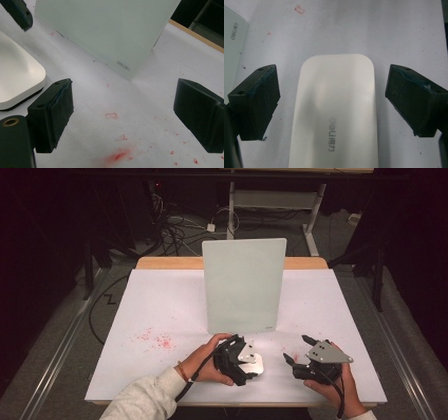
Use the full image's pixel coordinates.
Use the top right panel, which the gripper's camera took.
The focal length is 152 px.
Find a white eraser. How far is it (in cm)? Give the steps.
Pixel: (334, 112)
Edge pixels: (294, 110), (375, 110)
Apparent size = 375 - 294 = 81 px
Physical size ~ 6.0 cm
Distance from the camera = focal length * physical size / apparent size = 152 * 6.0 / 81 = 11.3 cm
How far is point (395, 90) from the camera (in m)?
0.087
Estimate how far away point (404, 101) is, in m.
0.080
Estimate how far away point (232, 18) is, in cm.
16.9
